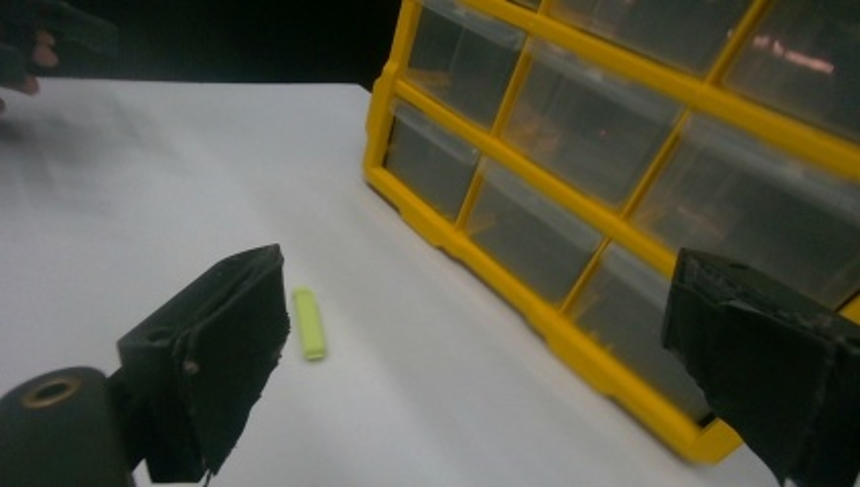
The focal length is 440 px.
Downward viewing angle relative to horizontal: 35°
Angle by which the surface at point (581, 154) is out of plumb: 1°
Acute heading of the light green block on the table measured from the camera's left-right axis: 69°
